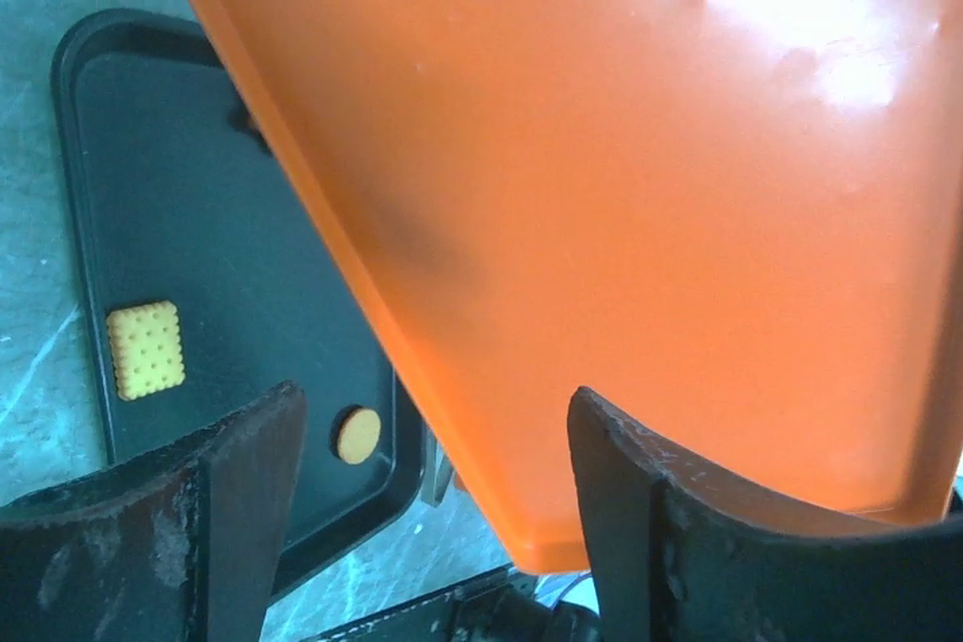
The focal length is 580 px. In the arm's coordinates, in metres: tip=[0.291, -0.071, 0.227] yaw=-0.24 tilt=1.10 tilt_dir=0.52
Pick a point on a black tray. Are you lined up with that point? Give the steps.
Black tray: at (198, 237)
Going straight down, the gripper lands at: (80, 300)
Gap right in the picture ≈ 0.064 m
Gap up in the picture ≈ 0.025 m
Picture right, in the arm's axes = (cos(yaw), sin(yaw)) = (cos(-0.24), sin(-0.24)) = (0.971, -0.238)
Picture up, in the arm's axes = (-sin(yaw), cos(yaw)) = (0.238, 0.971)
Move = gap right * picture right + gap up * picture up = 0.064 * (0.971, -0.238) + 0.025 * (0.238, 0.971) = (0.068, 0.009) m
New position = tip + move = (0.291, -0.071) + (0.068, 0.009) = (0.359, -0.062) m
Length of the move = sqrt(0.068^2 + 0.009^2) = 0.069 m
Lined up (within 0.02 m)? 0.069 >= 0.02, so no
